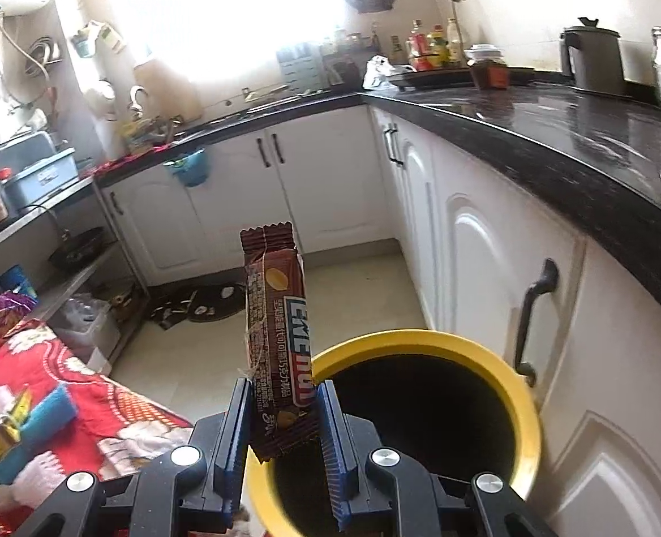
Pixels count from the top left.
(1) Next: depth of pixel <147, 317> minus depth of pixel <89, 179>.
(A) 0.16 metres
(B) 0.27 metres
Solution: B
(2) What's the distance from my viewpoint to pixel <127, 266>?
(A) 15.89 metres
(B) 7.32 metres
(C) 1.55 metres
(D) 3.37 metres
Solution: C
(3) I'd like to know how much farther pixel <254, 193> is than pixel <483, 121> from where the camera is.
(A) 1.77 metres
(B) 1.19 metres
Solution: B
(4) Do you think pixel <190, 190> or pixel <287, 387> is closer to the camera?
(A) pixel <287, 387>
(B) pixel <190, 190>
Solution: A
